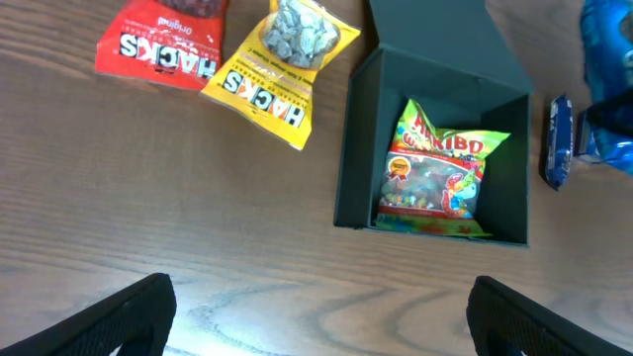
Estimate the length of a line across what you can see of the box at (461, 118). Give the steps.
Real size ≈ 21.3 cm
Opposite edges: (348, 107), (530, 125)
Size in pixels = √((530 - 348)² + (125 - 107)²) = 183 px
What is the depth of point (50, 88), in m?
0.299
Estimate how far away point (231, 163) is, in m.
0.340
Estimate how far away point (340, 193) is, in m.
0.366
